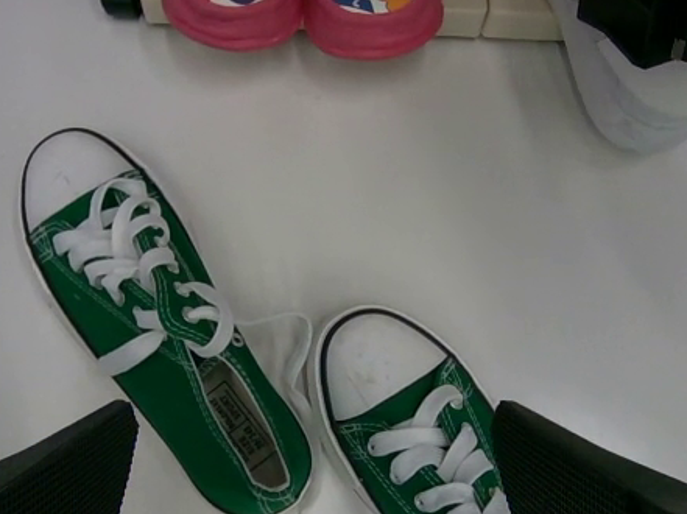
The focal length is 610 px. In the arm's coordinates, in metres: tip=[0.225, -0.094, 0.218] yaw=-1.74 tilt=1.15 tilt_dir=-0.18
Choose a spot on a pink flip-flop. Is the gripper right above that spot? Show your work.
Pink flip-flop: at (237, 8)
Spot straight below the gripper: (313, 468)
Gap right in the image ≈ -0.042 m
Gap up in the image ≈ 0.251 m
Image right, in the arm's axes = (cos(yaw), sin(yaw)) = (cos(-1.74), sin(-1.74)) = (-0.168, -0.986)
Image up, in the arm's axes = (-sin(yaw), cos(yaw)) = (0.986, -0.168)
Move = gap right * image right + gap up * image up = -0.042 * (-0.168, -0.986) + 0.251 * (0.986, -0.168) = (0.255, -0.001) m
Goal = tip + move = (0.225, -0.094) + (0.255, -0.001) = (0.480, -0.095) m
Distance to move = sqrt(0.255^2 + (-0.001)^2) = 0.255 m
Lined up (within 0.02 m)? 0.255 >= 0.02, so no
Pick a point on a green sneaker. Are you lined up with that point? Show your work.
Green sneaker: at (119, 265)
Spot straight below the gripper: (313, 468)
Gap right in the image ≈ -0.097 m
Gap up in the image ≈ 0.096 m
Image right, in the arm's axes = (cos(yaw), sin(yaw)) = (cos(-1.74), sin(-1.74)) = (-0.168, -0.986)
Image up, in the arm's axes = (-sin(yaw), cos(yaw)) = (0.986, -0.168)
Move = gap right * image right + gap up * image up = -0.097 * (-0.168, -0.986) + 0.096 * (0.986, -0.168) = (0.111, 0.080) m
Goal = tip + move = (0.225, -0.094) + (0.111, 0.080) = (0.336, -0.014) m
Distance to move = sqrt(0.111^2 + 0.080^2) = 0.137 m
Lined up (within 0.02 m)? 0.137 >= 0.02, so no
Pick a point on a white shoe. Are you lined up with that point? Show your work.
White shoe: at (645, 109)
Spot straight below the gripper: (313, 468)
Gap right in the image ≈ 0.196 m
Gap up in the image ≈ 0.203 m
Image right, in the arm's axes = (cos(yaw), sin(yaw)) = (cos(-1.74), sin(-1.74)) = (-0.168, -0.986)
Image up, in the arm's axes = (-sin(yaw), cos(yaw)) = (0.986, -0.168)
Move = gap right * image right + gap up * image up = 0.196 * (-0.168, -0.986) + 0.203 * (0.986, -0.168) = (0.167, -0.227) m
Goal = tip + move = (0.225, -0.094) + (0.167, -0.227) = (0.392, -0.321) m
Distance to move = sqrt(0.167^2 + (-0.227)^2) = 0.282 m
Lined up (within 0.02 m)? 0.282 >= 0.02, so no
